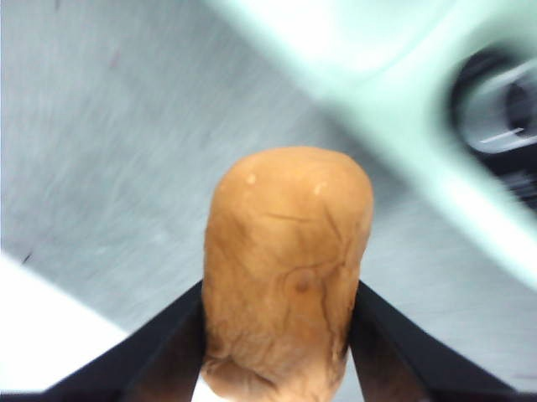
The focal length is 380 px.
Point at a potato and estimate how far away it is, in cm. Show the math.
Location: (285, 268)
Edge pixels: (204, 262), (356, 289)
Apparent size = sqrt((356 - 204)^2 + (289 - 262)^2) = 154 px
Physical size: about 4.0 cm
Distance from the camera = focal length * physical size / apparent size = 380 * 4.0 / 154 = 9.9 cm
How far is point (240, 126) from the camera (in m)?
0.236
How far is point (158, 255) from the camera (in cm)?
25.6
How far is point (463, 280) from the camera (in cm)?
26.2
